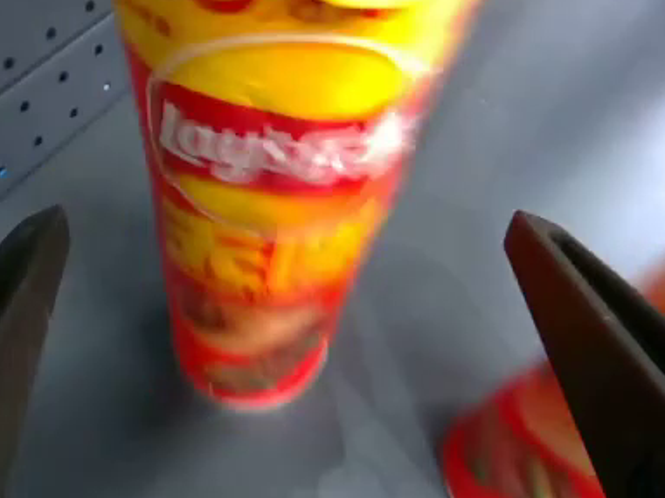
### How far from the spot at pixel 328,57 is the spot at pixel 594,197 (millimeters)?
258 mm

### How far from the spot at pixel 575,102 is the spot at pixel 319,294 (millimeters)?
260 mm

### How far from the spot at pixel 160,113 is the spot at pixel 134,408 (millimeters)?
157 mm

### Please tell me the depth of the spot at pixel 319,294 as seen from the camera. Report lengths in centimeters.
16.0 cm

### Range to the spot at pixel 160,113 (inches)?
4.3 in

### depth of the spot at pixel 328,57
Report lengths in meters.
0.091 m

